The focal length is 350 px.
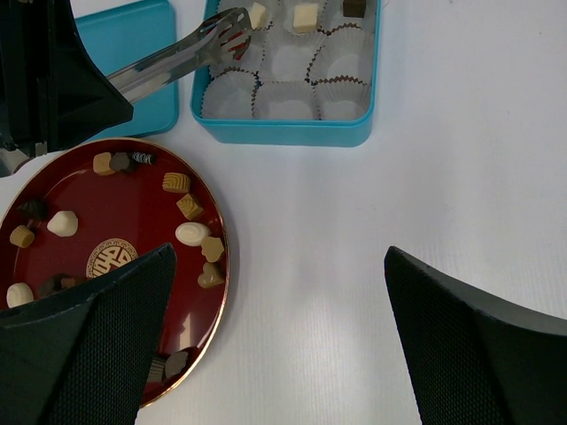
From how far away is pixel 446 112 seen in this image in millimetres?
359

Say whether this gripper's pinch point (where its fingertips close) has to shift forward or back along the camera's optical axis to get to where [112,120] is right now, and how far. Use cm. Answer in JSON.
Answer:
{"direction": "forward", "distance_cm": 10.8}

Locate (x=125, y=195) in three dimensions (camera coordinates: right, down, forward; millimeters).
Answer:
(-191, -20, 412)

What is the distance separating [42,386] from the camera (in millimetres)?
69

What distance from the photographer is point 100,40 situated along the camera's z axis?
1.521 feet

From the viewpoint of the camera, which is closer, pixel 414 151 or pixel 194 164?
pixel 414 151

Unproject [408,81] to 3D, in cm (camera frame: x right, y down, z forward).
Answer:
(13.4, -14.1, 37.2)

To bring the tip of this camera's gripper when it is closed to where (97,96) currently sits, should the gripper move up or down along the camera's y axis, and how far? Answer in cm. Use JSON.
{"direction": "up", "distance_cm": 9.7}

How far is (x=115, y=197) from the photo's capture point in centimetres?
41.4

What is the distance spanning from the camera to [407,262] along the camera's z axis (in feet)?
0.404

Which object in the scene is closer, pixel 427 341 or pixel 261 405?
pixel 427 341

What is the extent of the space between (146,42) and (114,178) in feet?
0.607

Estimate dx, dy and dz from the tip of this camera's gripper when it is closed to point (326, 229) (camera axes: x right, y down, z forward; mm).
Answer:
(46, 0, 213)

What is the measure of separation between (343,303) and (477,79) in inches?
10.67

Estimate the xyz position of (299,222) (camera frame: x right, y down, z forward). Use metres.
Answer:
(0.015, 0.011, 0.369)

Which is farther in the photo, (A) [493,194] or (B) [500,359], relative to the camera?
(A) [493,194]

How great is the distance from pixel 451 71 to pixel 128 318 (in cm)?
38.9

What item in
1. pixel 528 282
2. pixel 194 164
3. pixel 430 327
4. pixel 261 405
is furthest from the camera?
pixel 194 164

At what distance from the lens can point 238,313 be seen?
1.196 feet

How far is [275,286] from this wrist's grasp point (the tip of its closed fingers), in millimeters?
221

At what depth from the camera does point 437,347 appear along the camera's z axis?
0.325ft

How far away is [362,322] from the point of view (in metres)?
0.339

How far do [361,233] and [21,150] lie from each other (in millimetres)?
284

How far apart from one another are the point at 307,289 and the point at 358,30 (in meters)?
0.275

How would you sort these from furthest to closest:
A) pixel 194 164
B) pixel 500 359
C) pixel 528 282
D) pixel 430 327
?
pixel 194 164
pixel 528 282
pixel 430 327
pixel 500 359

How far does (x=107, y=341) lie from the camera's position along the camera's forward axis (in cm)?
9.3

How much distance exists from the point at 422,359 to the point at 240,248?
0.927 feet
